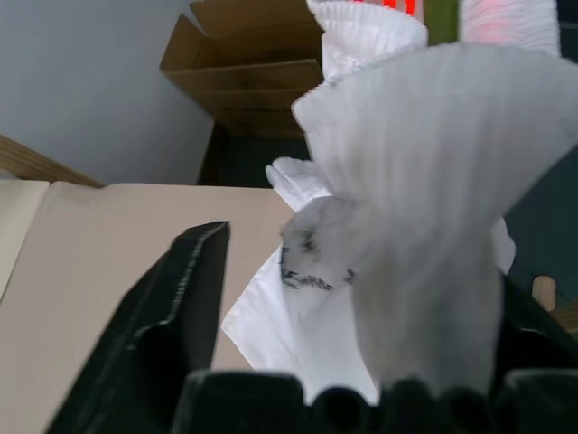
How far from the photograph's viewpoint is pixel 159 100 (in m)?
0.954

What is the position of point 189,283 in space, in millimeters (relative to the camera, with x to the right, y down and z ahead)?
(-19, 13, 70)

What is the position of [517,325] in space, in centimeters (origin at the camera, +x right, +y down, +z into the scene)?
(4.3, 2.0, 6.7)

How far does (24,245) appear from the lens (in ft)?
1.628

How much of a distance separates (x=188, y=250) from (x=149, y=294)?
0.014 meters

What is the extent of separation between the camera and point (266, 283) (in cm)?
29.2

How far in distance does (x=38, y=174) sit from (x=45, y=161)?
1.09 inches

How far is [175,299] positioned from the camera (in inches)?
2.58

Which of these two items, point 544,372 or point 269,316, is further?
point 269,316

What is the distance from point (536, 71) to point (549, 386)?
0.065m

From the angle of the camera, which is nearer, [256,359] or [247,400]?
[247,400]

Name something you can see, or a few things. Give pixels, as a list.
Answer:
- shorts [311, 263]

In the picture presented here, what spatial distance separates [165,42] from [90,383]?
107.3 cm

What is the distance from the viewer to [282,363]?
267 mm

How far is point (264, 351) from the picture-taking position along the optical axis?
27.9 centimetres

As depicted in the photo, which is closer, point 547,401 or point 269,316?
point 547,401

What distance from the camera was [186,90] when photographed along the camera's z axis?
1039mm

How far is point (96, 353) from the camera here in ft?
0.205
